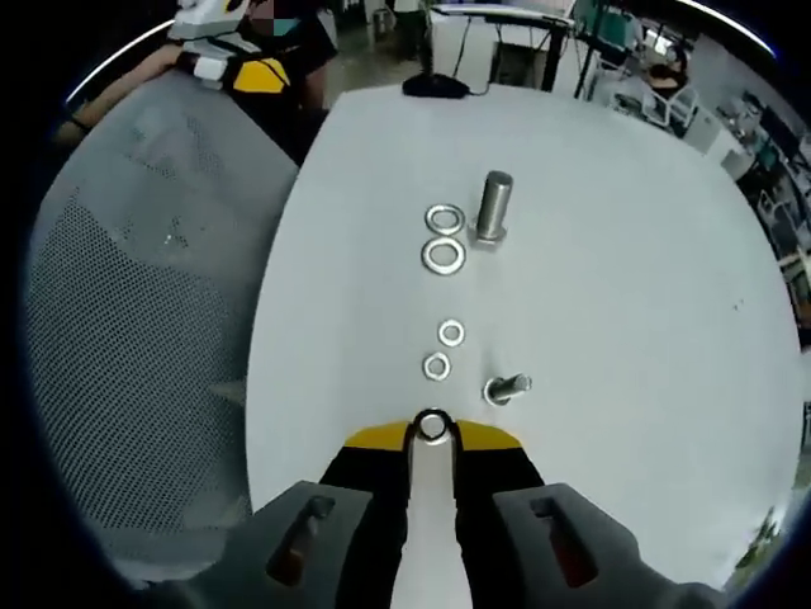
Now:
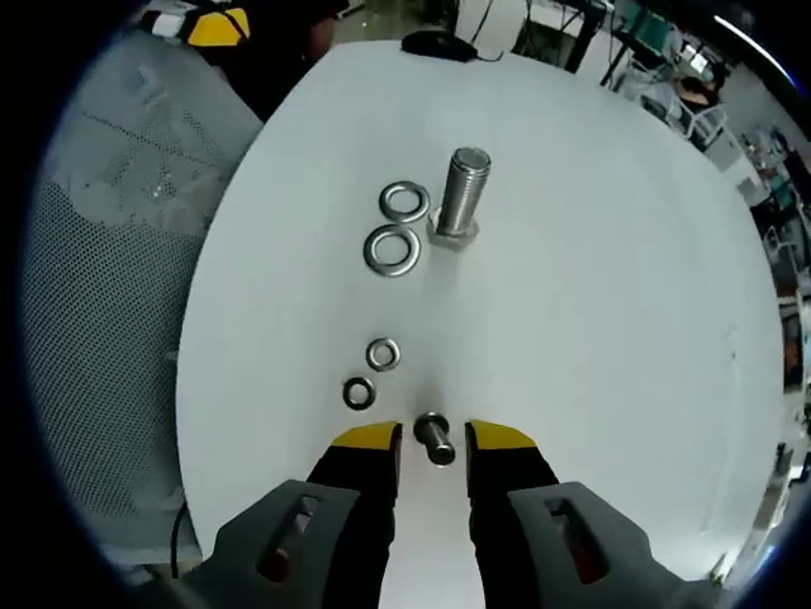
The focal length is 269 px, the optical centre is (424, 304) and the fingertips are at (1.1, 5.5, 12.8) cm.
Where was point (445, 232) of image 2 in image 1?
[483, 237]
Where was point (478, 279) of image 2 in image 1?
[515, 269]
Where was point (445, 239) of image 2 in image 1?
[483, 242]
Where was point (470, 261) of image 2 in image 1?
[506, 256]
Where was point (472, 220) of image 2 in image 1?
[501, 225]
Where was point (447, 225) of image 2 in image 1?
[484, 231]
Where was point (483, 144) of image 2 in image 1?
[503, 168]
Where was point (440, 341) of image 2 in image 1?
[493, 319]
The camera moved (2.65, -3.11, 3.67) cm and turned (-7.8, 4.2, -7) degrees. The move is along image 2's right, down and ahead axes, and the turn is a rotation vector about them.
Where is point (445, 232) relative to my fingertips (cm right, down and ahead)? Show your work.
In image 1: (483, 237)
Lens distortion: too large to triangulate
Depth: about 16.4 cm
Right of the camera = (x - centre x) * depth / focal length = (445 - 424) * 16.4 / 269 = 1.3 cm
Down from the camera = (y - centre y) * depth / focal length = (232 - 304) * 16.4 / 269 = -4.4 cm
From the fingertips = (right, down, depth) - fingertips = (1.3, -4.4, 16.4) - (1.1, 5.5, 12.8) = (0.2, -9.9, 3.6) cm
Between the fingers? no
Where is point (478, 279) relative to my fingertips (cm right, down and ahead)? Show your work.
In image 1: (515, 269)
Lens distortion: small
Corrected for the turn = (515, 269) rotated by (7.8, -4.2, 7) degrees = (501, 243)
Shift in y = 243 - 279 = -36 px
Pixels from centre = 243 - 304 = -61 px
Depth = (focal length * move down - pixels from centre * move ahead) / shift = (269 * (-3.11) - (-61) * 3.67) / (-36) = (-836.59 - (-223.87)) / (-36) = -612.72 / (-36) = 17.0 cm
Right of the camera = (x - centre x) * depth / focal length = (478 - 424) * 17.0 / 269 = 3.4 cm
Down from the camera = (y - centre y) * depth / focal length = (279 - 304) * 17.0 / 269 = -1.6 cm
From the fingertips = (right, down, depth) - fingertips = (3.4, -1.6, 17.0) - (1.1, 5.5, 12.8) = (2.3, -7.1, 4.2) cm
Between the fingers? no
